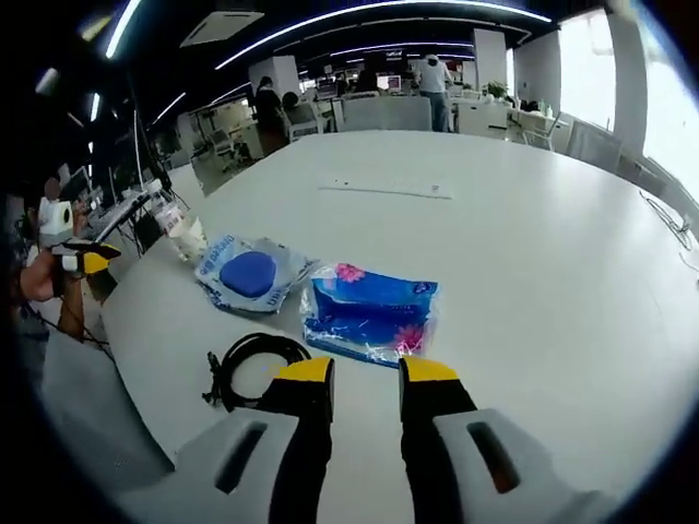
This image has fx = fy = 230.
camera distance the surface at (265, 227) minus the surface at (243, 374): 22cm
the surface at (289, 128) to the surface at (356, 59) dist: 194cm
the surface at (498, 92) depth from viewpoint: 219cm
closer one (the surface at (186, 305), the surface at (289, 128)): the surface at (186, 305)
